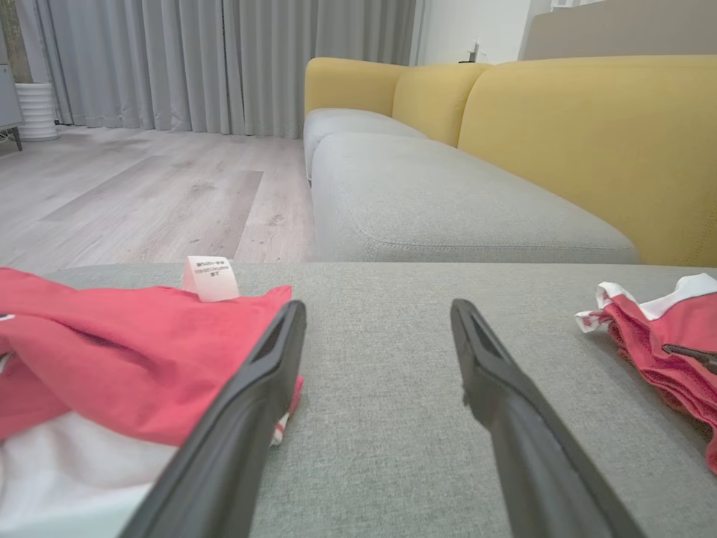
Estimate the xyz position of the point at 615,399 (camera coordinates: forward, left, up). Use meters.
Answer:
(0.215, -0.163, -0.083)

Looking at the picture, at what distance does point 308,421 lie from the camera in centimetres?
19.3

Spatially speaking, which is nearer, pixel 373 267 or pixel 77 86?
pixel 373 267

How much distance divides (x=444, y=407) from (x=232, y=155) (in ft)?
8.793

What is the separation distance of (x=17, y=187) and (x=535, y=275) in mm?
2148

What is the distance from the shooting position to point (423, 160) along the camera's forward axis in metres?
0.988

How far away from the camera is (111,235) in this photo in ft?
4.210

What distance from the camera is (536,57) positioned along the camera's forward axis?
5.032ft

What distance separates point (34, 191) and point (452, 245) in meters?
1.894

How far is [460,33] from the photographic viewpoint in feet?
7.418

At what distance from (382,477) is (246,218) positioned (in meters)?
1.472

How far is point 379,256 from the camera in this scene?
0.564 metres

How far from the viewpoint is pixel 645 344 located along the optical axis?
8.81 inches

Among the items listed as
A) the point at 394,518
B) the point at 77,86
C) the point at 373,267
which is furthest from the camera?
the point at 77,86

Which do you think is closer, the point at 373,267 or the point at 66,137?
the point at 373,267

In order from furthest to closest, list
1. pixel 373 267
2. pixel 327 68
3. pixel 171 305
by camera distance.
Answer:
pixel 327 68 > pixel 373 267 > pixel 171 305

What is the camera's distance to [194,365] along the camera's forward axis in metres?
0.171

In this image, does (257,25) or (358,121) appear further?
(257,25)

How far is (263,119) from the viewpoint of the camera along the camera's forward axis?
336.2 cm

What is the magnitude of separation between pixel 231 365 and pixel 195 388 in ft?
0.077

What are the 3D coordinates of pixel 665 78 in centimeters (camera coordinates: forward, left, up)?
(67.7, -60.4, 37.9)

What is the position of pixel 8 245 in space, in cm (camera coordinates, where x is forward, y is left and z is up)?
(115.9, 110.3, 7.5)

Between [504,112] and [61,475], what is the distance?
1382mm
